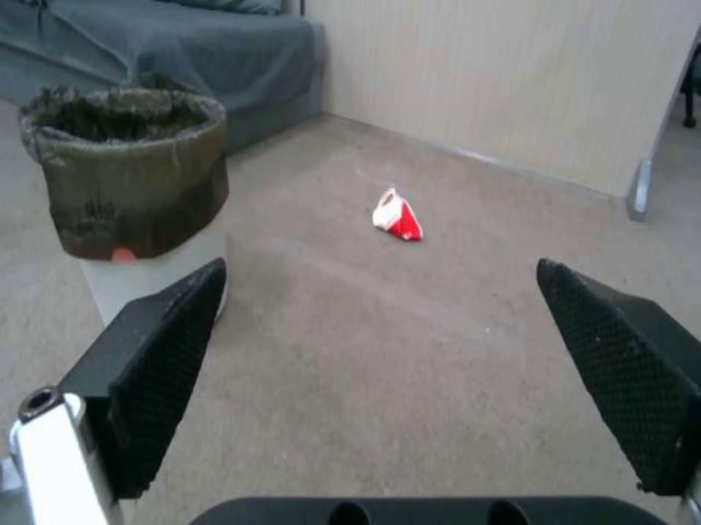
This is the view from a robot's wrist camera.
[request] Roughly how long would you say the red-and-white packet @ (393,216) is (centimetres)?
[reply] approx. 11.8cm
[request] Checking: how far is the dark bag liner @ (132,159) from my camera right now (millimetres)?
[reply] approx. 432mm
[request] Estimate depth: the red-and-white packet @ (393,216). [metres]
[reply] approx. 0.926m
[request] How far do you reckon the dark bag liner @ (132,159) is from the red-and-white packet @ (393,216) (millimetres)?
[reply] approx. 619mm
